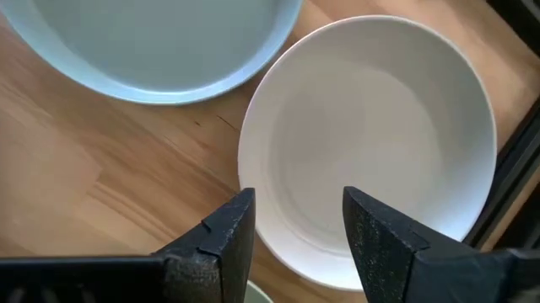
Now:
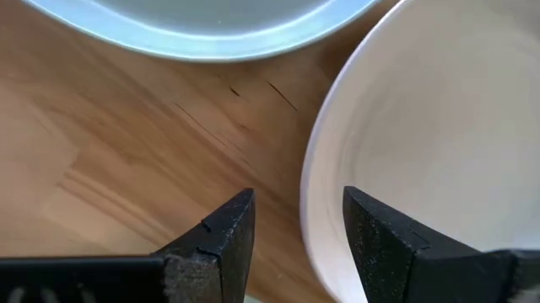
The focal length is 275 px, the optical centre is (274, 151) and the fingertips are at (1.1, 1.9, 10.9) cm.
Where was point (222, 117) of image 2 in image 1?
[192, 141]
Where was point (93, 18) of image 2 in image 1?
[109, 87]
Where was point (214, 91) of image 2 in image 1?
[184, 124]
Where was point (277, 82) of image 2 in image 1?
[223, 115]
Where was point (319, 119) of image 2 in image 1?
[242, 131]
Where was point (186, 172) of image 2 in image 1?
[171, 180]
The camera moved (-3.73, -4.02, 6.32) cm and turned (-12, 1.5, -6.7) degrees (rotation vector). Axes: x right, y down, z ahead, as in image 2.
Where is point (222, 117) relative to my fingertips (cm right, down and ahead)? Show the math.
In image 1: (192, 141)
Lens distortion: small
Without the rotation = (192, 141) rotated by (12, -1.5, 6.7) degrees = (186, 71)
Shift in y = 71 - 117 = -46 px
Pixels from centre = 71 - 151 = -80 px
Depth = (focal length · move down - pixels from centre · move ahead) / shift = (275 · (-4.02) - (-80) · 6.32) / (-46) = (-1105.5 - (-505.6)) / (-46) = -599.9 / (-46) = 13.0 cm
Right of the camera = (x - centre x) · depth / focal length = (222 - 274) · 13.0 / 275 = -2.5 cm
Down from the camera = (y - centre y) · depth / focal length = (117 - 151) · 13.0 / 275 = -1.6 cm
From the fingertips = (right, down, depth) - fingertips = (-2.5, -1.6, 13.0) - (1.1, 1.9, 10.9) = (-3.6, -3.5, 2.1) cm
Would closing now pinch that exact spot? no
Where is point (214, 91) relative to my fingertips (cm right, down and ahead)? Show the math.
In image 1: (184, 124)
Lens distortion: small
Without the rotation = (184, 124) rotated by (12, -1.5, 6.7) degrees = (179, 52)
Shift in y = 52 - 91 = -39 px
Pixels from centre = 52 - 151 = -99 px
Depth = (focal length · move down - pixels from centre · move ahead) / shift = (275 · (-4.02) - (-99) · 6.32) / (-39) = (-1105.5 - (-625.68)) / (-39) = -479.82 / (-39) = 12.3 cm
Right of the camera = (x - centre x) · depth / focal length = (214 - 274) · 12.3 / 275 = -2.7 cm
Down from the camera = (y - centre y) · depth / focal length = (91 - 151) · 12.3 / 275 = -2.7 cm
From the fingertips = (right, down, depth) - fingertips = (-2.7, -2.7, 12.3) - (1.1, 1.9, 10.9) = (-3.8, -4.6, 1.4) cm
Would closing now pinch that exact spot? no
